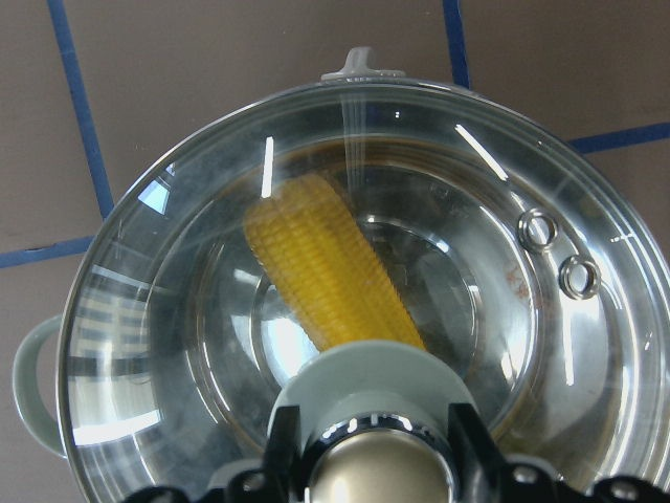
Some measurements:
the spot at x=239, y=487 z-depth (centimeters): 10.8
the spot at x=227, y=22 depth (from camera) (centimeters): 30.0
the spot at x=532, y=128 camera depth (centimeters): 18.0
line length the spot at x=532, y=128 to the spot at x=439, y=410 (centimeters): 10.7
